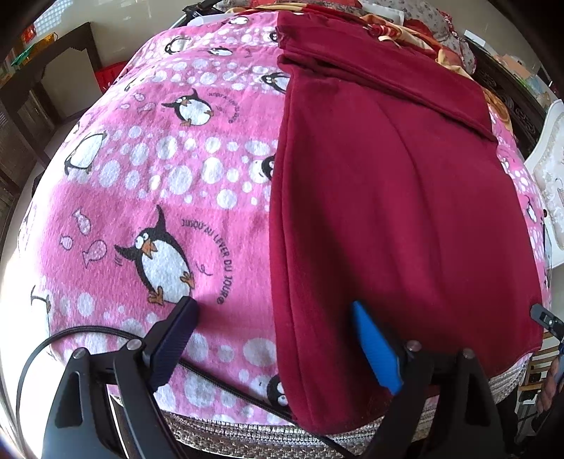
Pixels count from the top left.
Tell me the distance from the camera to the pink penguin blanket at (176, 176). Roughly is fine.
5 inches
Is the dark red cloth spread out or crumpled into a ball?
The dark red cloth is spread out, with a fold across it near the far end.
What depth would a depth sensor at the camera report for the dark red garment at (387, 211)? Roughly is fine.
5 inches
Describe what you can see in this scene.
A dark red cloth lies over a pink fabric printed with penguins and pale spots, which covers a large surface. Black gripper parts and a dark cable are in the foreground, and more patterned fabrics are at the far end. There is dark furniture at the upper left and a cluttered dark surface at the upper right.
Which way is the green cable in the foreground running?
The cable in the foreground is black, not green, and it runs across the near edge of the printed fabric.
